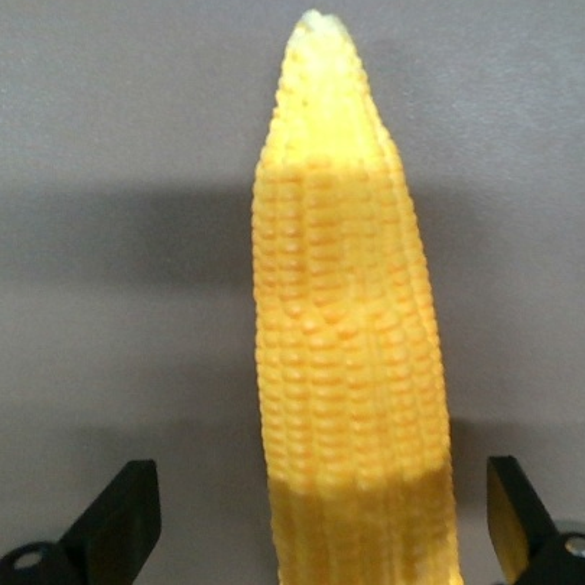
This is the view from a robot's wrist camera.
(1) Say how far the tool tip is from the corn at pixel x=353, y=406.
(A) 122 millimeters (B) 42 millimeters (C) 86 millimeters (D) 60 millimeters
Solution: B
